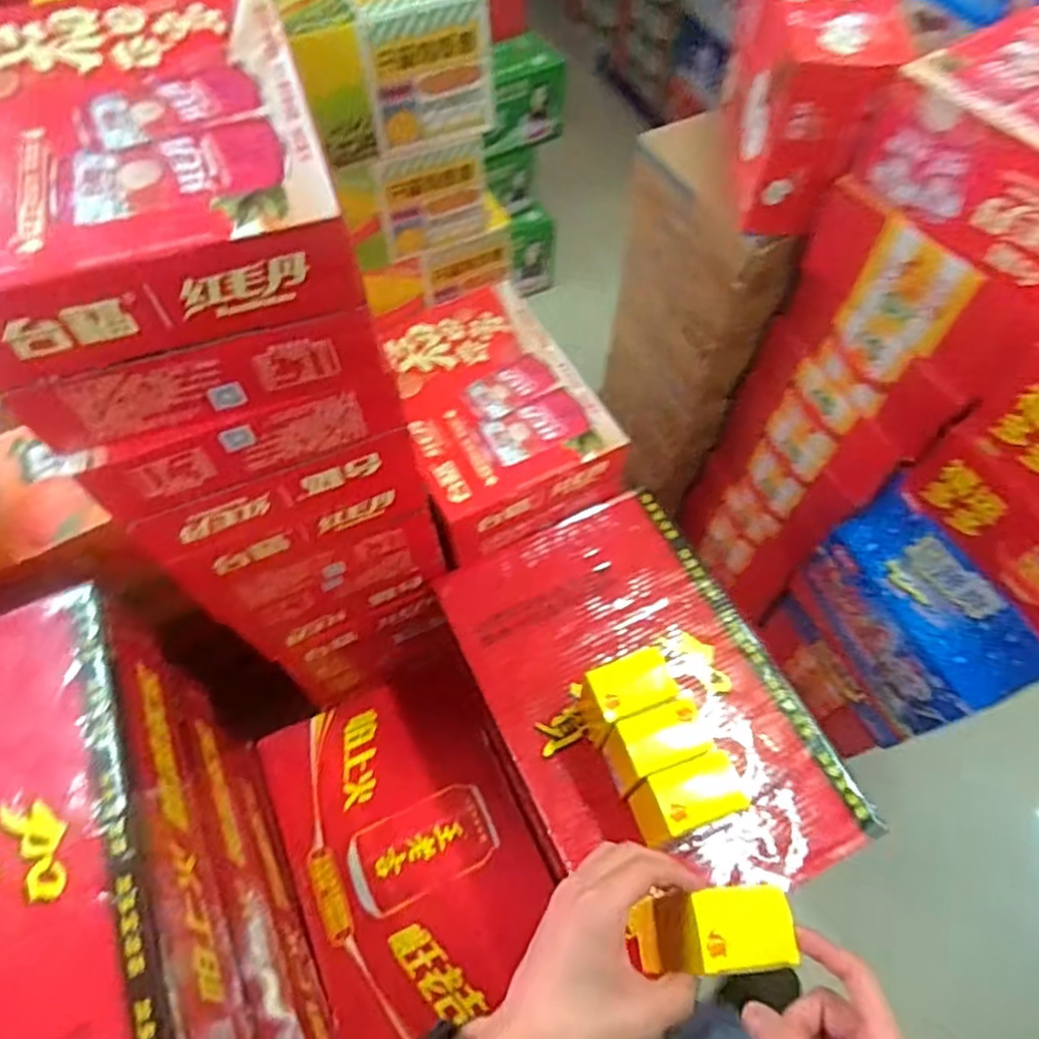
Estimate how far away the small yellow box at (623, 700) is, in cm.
61.2
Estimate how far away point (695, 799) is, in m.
0.541
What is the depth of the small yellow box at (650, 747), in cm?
59.2
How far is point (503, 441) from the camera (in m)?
0.727
